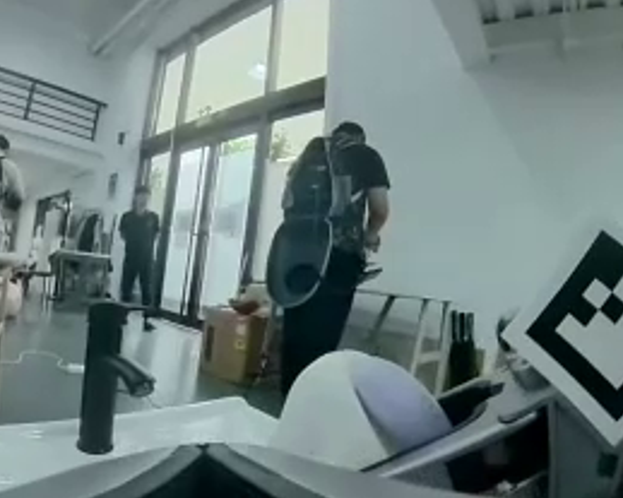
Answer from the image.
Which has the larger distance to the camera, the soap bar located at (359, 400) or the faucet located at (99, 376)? The faucet
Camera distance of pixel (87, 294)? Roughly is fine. 409 centimeters
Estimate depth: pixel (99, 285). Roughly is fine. 419 centimeters
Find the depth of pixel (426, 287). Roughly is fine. 251 centimeters
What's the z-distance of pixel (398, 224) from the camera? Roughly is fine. 269 centimeters
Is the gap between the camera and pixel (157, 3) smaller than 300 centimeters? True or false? False
